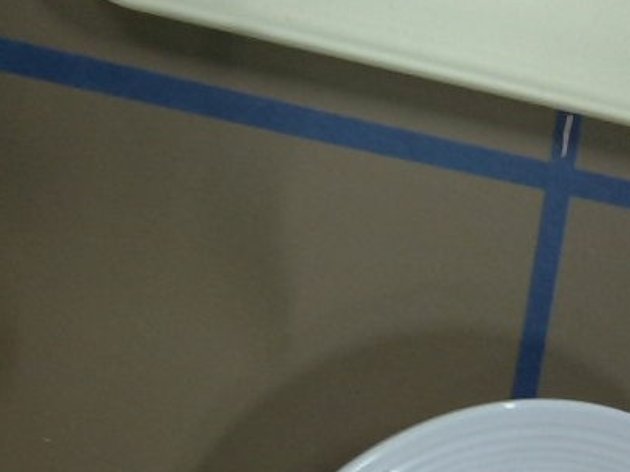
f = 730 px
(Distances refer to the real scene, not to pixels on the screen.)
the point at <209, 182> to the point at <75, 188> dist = 0.044 m.
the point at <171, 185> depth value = 0.252 m.
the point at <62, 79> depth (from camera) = 0.245 m.
